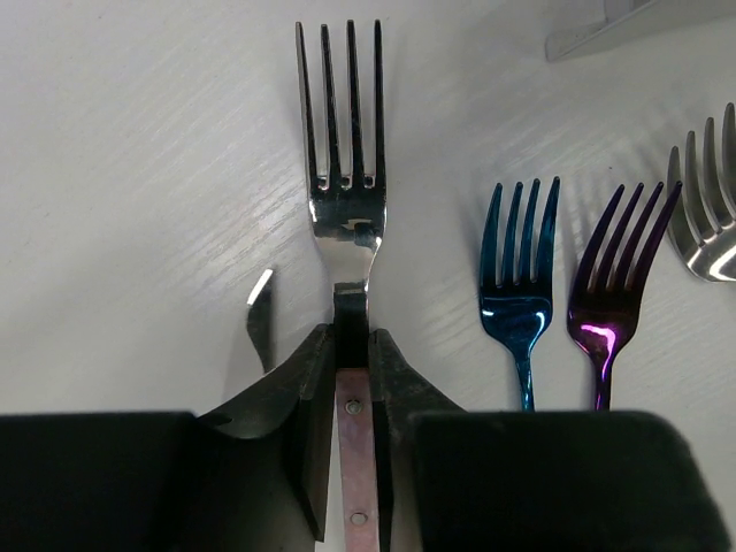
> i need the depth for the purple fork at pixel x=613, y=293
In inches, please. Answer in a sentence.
The purple fork at pixel x=613, y=293 appears at a camera distance of 5.8 inches.
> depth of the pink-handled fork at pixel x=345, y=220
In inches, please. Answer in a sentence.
The scene depth at the pink-handled fork at pixel x=345, y=220 is 5.4 inches.
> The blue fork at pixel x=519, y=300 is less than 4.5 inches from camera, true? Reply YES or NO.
NO
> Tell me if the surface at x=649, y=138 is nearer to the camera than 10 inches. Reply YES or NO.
YES
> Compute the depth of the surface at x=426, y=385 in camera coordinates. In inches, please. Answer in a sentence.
The surface at x=426, y=385 lies at roughly 3.6 inches from the camera.
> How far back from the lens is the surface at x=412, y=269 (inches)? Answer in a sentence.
Along the camera's viewing axis, the surface at x=412, y=269 is 5.8 inches out.
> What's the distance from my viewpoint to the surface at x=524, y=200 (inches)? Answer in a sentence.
The surface at x=524, y=200 has a depth from the camera of 5.5 inches.
